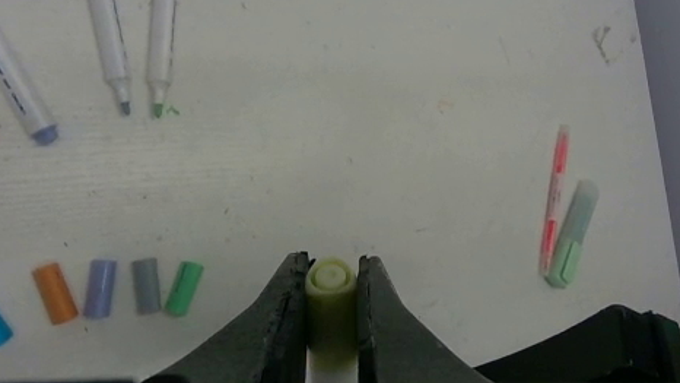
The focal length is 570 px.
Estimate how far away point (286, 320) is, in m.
0.099
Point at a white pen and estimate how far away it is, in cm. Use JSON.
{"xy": [13, 81], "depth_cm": 28.8}
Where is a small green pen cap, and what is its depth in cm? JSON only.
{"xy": [565, 259], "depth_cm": 53.5}
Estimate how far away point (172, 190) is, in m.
0.339
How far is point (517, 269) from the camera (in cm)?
51.0
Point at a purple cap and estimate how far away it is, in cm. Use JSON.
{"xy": [101, 274], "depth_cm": 30.4}
